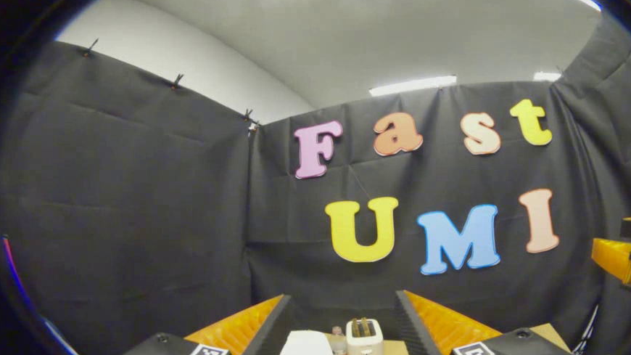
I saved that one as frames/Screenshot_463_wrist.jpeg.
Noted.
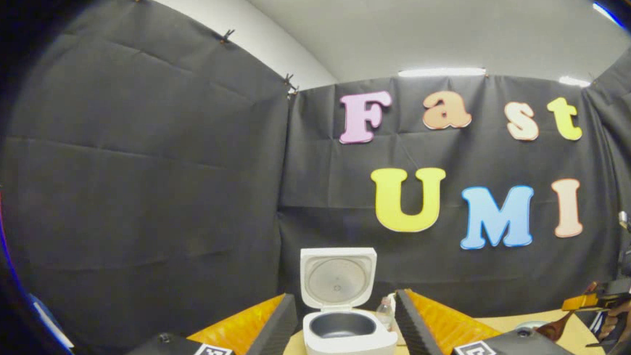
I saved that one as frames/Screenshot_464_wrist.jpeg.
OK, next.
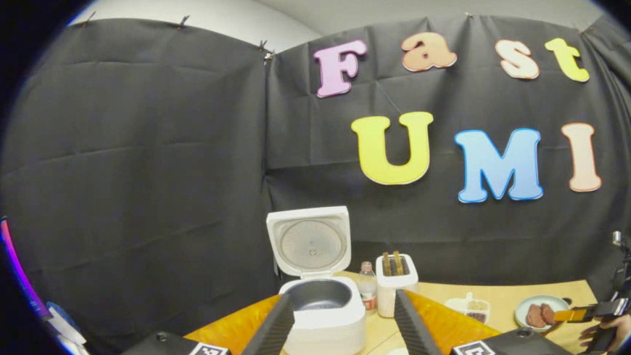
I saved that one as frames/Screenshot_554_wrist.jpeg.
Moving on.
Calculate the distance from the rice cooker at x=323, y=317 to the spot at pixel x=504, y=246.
2.7 feet
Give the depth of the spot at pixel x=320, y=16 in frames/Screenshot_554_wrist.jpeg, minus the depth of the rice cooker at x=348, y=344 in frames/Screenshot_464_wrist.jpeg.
7.1 feet
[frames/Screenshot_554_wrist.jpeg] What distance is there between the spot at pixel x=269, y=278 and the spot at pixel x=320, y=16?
11.9 feet
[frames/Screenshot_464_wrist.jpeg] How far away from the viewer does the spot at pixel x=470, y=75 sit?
3.4 feet
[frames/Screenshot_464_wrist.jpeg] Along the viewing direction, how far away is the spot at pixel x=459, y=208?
3.1 feet
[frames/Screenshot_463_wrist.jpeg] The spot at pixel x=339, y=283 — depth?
3.5 feet
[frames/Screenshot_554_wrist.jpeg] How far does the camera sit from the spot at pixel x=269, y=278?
4.1 feet
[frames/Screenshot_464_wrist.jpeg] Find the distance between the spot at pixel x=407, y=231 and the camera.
3.4 feet
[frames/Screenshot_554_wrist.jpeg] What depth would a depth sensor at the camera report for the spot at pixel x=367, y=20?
8.4 feet
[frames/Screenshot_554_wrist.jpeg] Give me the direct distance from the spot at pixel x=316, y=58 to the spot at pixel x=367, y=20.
7.7 feet
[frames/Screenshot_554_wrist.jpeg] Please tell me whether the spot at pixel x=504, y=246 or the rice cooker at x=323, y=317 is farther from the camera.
the spot at pixel x=504, y=246
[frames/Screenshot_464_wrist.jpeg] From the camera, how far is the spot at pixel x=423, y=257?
3.2 feet
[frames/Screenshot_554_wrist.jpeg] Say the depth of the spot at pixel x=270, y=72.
4.7 feet
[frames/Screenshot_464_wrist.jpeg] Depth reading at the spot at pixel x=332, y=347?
1.5 feet
